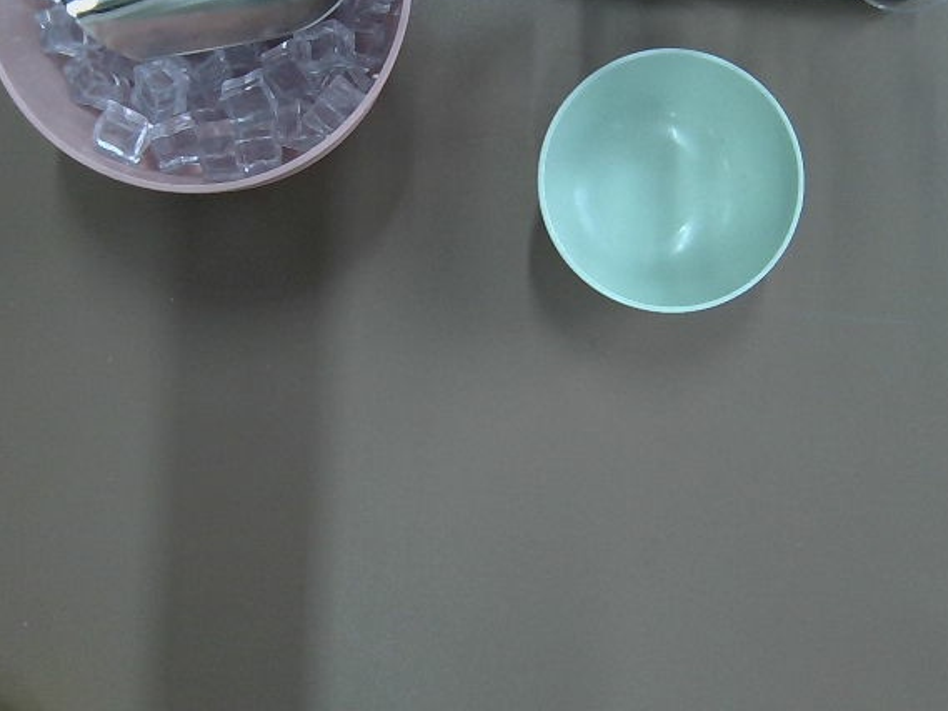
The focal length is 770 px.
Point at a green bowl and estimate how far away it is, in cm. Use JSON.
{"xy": [670, 178], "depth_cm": 44.1}
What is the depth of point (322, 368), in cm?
44.3
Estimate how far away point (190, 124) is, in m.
0.39
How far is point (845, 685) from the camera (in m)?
0.44
